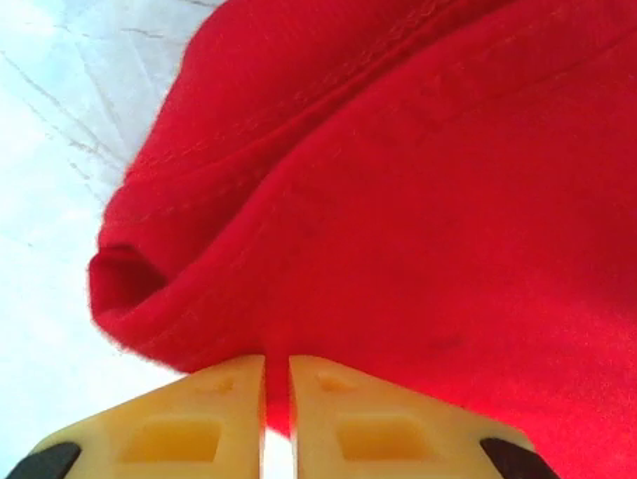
Relative to the claw's center line in the wrist camera, how far up or down is the bright red cloth t-shirt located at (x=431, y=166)? No need to be exact. Use a full sentence.
Answer: The up/down move of the end effector in its own frame that lines it up with the bright red cloth t-shirt is 0.04 m up.
Left/right offset of the bright red cloth t-shirt with respect to the end effector? No need to be exact. Use a full sentence.
Answer: Centering the tool tip on the bright red cloth t-shirt calls for a sideways translation of 0.02 m right.
